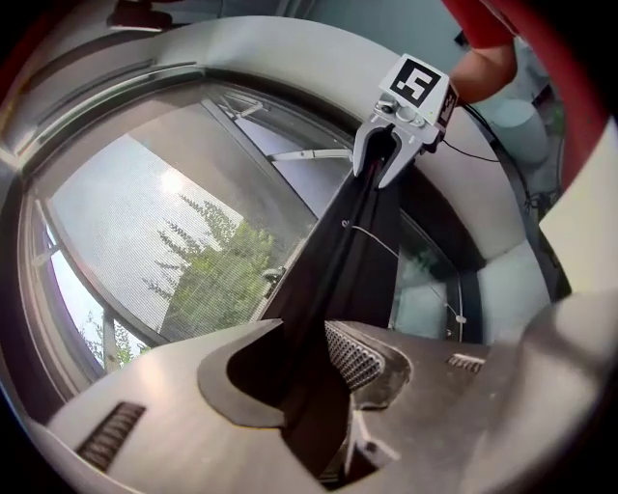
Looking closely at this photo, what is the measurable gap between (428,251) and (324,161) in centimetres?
58.4

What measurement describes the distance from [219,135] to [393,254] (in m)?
0.684

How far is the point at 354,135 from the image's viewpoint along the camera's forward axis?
1.093 feet

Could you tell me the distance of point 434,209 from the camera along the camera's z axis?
0.426m

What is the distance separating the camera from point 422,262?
1.959ft

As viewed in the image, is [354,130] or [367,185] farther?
[354,130]

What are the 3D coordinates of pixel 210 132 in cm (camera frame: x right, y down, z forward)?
(-36.2, -44.0, 40.3)

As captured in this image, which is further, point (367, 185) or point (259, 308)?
point (259, 308)

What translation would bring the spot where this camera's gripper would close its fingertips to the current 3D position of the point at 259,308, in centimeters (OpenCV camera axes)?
(-15.5, 13.1, 30.9)

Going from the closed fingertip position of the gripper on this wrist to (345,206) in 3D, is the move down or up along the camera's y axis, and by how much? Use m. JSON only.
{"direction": "up", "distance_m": 0.096}

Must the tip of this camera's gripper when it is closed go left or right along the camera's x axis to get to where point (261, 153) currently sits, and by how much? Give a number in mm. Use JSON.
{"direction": "left", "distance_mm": 183}

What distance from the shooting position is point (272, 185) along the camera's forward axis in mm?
566

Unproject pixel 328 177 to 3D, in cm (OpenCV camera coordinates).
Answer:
(8.1, -26.5, 50.2)

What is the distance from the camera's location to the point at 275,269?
1.615ft

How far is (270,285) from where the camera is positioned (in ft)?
1.511

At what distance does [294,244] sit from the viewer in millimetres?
594

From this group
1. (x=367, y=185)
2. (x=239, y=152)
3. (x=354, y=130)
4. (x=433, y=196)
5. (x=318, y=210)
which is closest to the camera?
(x=367, y=185)

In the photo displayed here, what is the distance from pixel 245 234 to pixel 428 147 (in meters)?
0.513

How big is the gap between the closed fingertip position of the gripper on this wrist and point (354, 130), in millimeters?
459

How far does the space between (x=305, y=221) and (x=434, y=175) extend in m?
0.529

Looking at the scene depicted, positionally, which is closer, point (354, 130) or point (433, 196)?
point (354, 130)

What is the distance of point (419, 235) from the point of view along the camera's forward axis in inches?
20.27

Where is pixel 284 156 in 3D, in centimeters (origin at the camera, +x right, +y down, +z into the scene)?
(-8.3, -34.2, 48.4)

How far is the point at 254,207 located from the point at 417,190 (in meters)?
0.574

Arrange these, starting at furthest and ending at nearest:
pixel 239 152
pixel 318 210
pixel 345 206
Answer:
pixel 318 210, pixel 239 152, pixel 345 206

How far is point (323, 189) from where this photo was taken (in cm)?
55.6

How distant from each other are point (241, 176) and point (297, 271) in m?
0.521
